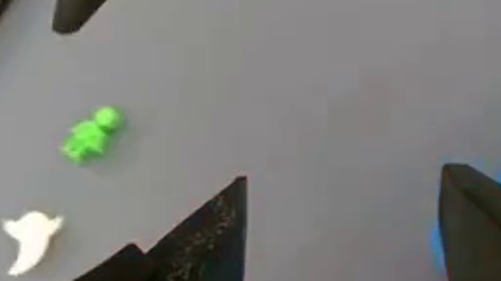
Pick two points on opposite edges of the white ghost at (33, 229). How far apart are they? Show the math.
True size ≈ 2.5 cm
Edges: (32, 211), (37, 262)
Size in pixels = √((37 - 32)² + (262 - 211)²) = 51 px
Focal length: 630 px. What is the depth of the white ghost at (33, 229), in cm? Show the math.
Depth = focal length · true size / size in pixels = 630 · 2.5 / 51 = 30.9 cm
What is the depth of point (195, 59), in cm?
37.5
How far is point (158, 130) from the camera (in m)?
0.353
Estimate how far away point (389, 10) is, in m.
0.376
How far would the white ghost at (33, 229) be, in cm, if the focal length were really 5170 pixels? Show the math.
Depth = focal length · true size / size in pixels = 5170 · 2.5 / 51 = 253.4 cm
